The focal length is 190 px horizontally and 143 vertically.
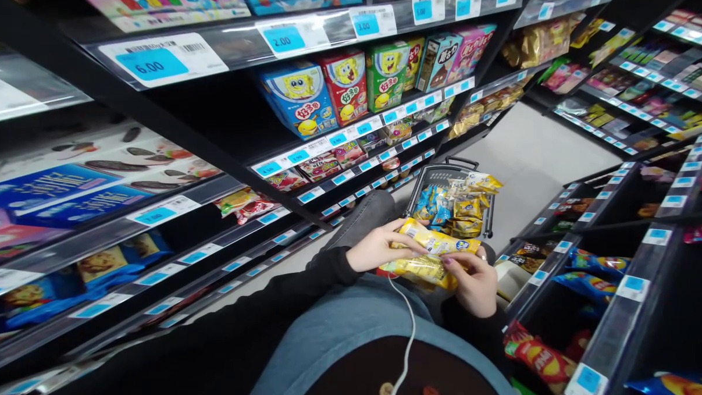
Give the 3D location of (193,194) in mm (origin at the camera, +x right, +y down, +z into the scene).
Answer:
(-271, -8, 417)

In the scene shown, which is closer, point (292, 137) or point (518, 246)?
point (292, 137)

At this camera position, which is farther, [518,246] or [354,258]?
[518,246]

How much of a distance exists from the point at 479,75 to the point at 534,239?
3.800ft

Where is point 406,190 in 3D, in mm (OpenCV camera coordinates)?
(362, -60, 1164)

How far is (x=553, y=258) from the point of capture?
0.59 m

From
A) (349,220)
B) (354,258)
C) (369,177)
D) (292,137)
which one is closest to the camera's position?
(354,258)

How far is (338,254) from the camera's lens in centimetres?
26.6

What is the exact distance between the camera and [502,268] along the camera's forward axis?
32.67 inches

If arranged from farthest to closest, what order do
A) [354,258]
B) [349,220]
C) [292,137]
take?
[349,220]
[292,137]
[354,258]

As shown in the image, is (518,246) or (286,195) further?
(518,246)

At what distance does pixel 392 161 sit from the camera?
2.638 ft

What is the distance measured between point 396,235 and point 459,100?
2.568 ft

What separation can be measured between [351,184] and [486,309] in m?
0.71

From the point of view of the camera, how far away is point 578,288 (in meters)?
0.47

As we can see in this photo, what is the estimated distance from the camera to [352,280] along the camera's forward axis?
253 mm

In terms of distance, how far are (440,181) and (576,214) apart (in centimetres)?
88.8

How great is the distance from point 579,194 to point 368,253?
170.3cm

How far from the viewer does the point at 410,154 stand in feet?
2.98

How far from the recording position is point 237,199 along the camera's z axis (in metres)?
0.57

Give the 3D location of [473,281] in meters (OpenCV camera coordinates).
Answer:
(0.158, 0.147, 0.212)

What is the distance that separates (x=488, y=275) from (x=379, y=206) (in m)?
0.37

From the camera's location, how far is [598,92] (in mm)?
940
